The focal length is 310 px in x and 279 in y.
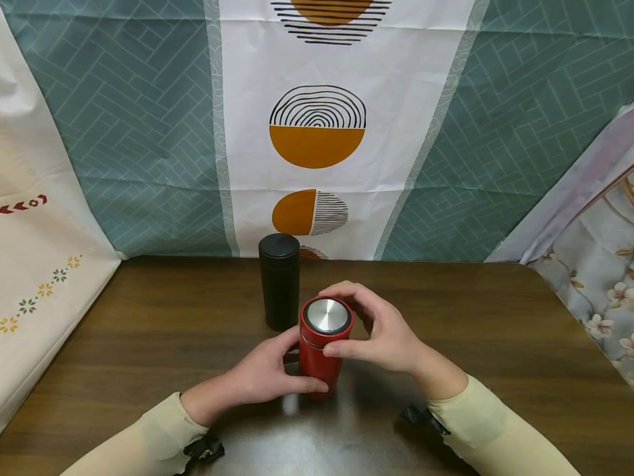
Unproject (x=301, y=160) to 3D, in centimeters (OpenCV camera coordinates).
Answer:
(-2.6, -14.6, 52.8)

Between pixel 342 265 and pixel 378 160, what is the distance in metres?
0.322

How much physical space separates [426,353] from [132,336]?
0.522 m

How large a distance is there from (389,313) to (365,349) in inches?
2.27

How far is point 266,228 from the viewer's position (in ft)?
2.061

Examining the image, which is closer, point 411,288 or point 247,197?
point 247,197

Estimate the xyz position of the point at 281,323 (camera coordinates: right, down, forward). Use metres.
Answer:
(-0.064, 0.172, 0.558)

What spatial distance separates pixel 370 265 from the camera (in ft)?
2.560

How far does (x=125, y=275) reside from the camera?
0.691 metres

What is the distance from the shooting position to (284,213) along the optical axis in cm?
61.2

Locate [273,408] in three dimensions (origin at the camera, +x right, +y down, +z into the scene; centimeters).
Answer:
(-7.0, 30.1, 49.3)

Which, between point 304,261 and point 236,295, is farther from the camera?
point 304,261

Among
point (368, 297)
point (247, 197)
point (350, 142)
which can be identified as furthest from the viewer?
point (247, 197)

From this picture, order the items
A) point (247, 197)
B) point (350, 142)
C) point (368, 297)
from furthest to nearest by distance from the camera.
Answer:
point (247, 197), point (350, 142), point (368, 297)

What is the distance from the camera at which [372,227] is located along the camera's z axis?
683 mm

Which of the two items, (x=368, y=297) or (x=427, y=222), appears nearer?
(x=368, y=297)

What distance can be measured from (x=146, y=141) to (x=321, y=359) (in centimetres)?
47.6

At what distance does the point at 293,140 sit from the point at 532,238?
0.613 metres

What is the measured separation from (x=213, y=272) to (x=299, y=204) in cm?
28.7

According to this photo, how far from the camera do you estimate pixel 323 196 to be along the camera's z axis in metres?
0.592

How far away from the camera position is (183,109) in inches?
18.91

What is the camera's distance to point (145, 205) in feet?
1.905

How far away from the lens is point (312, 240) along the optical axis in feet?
2.301
